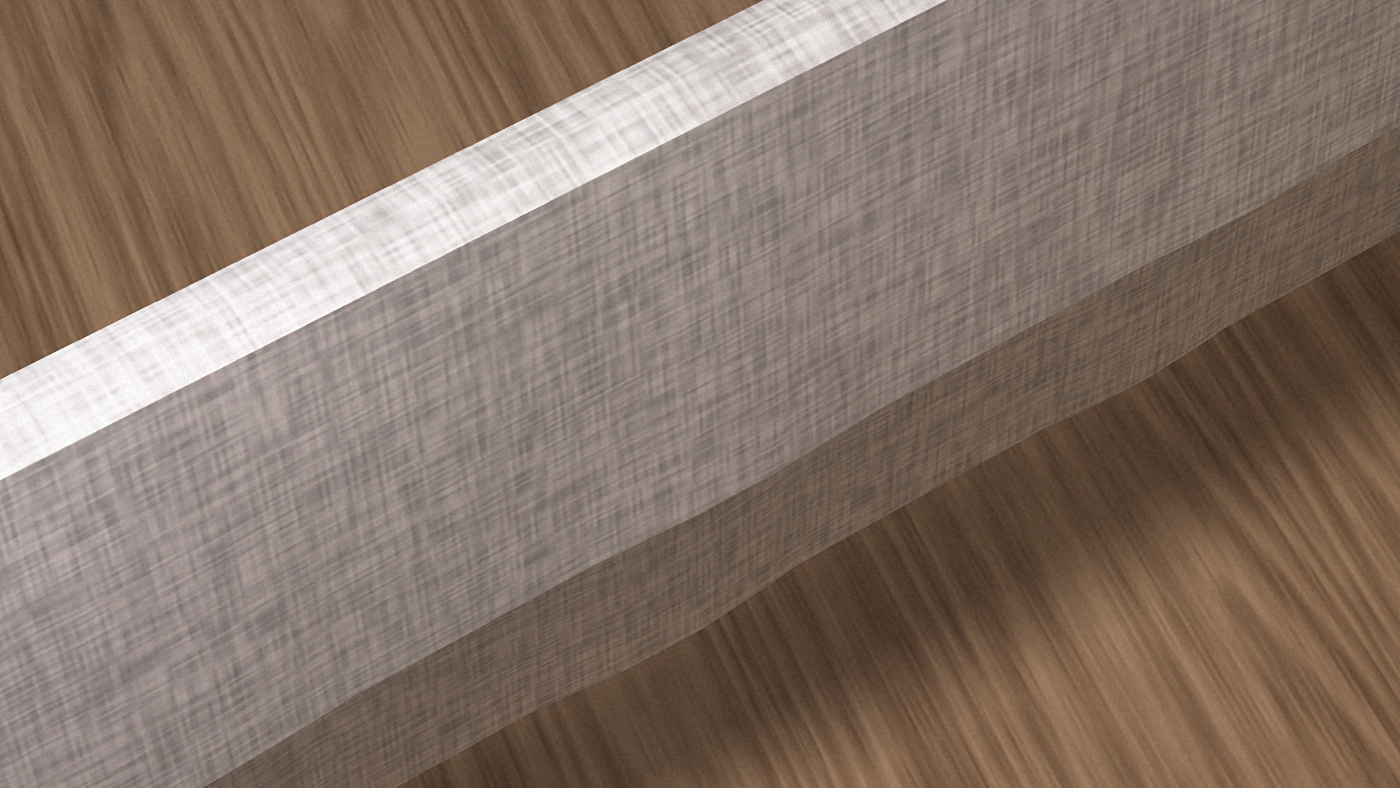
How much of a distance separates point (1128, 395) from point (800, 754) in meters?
0.130

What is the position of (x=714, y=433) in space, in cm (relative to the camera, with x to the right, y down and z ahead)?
(0.3, 0.7, 64.7)

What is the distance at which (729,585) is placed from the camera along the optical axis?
738 mm

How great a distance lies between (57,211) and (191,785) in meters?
0.321

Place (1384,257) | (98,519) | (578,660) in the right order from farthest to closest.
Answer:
(1384,257) > (578,660) > (98,519)

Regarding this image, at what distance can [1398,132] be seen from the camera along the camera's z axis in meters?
0.773

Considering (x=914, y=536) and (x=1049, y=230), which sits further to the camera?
(x=914, y=536)

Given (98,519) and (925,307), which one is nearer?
(98,519)

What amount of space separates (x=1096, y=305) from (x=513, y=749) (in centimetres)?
17.2

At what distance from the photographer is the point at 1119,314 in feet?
2.475

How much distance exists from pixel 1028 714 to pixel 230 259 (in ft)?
0.776

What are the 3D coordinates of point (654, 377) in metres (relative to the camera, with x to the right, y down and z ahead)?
(-0.008, -0.003, 0.626)

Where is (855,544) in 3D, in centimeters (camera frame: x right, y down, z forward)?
(3.7, 3.5, 84.6)

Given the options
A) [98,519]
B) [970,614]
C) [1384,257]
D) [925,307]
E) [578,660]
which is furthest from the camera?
[1384,257]

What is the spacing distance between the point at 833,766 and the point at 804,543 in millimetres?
81

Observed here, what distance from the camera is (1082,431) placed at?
0.865 meters

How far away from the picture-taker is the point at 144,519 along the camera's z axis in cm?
57.0

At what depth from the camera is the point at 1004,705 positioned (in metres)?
0.817

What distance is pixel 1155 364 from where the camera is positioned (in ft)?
2.556

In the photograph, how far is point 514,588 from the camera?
2.113ft

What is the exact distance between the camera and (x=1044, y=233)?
66.8cm

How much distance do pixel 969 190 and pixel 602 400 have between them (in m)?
0.078
